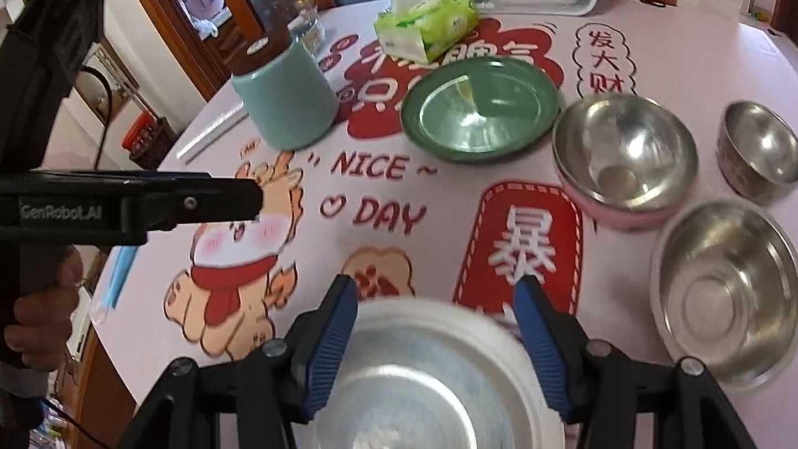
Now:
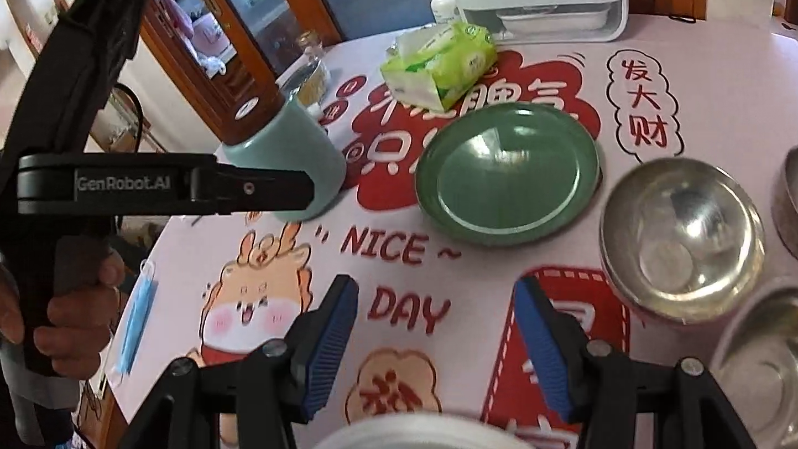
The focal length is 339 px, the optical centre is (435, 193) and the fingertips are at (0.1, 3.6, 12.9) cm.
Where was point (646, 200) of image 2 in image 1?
[594, 124]
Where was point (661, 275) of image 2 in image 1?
[608, 186]
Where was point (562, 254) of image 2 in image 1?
[523, 170]
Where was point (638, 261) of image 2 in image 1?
[586, 170]
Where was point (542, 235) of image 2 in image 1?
[506, 153]
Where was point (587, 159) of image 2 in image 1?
[549, 99]
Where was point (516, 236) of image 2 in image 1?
[485, 155]
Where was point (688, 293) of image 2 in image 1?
[631, 199]
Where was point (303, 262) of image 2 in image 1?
[295, 183]
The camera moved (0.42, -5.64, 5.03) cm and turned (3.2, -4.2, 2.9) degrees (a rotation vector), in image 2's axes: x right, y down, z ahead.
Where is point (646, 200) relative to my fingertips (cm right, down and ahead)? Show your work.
Match in image 1: (594, 124)
Lens distortion: too large to triangulate
Depth by eye ≈ 20.0 cm
Right of the camera ≈ 14.5 cm
Down from the camera ≈ 0.5 cm
From the fingertips = (right, down, depth) - fingertips = (14.5, 0.5, 20.0) - (0.1, 3.6, 12.9) = (14.4, -3.1, 7.1) cm
Would the fingertips close on that exact spot? no
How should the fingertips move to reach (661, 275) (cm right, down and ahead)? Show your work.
Match in image 1: (608, 186)
Lens distortion: too large to triangulate
Depth by eye ≈ 18.3 cm
Right of the camera ≈ 15.0 cm
Down from the camera ≈ 5.4 cm
From the fingertips = (right, down, depth) - fingertips = (15.0, 5.4, 18.3) - (0.1, 3.6, 12.9) = (14.9, 1.8, 5.4) cm
Would the fingertips close on that exact spot? no
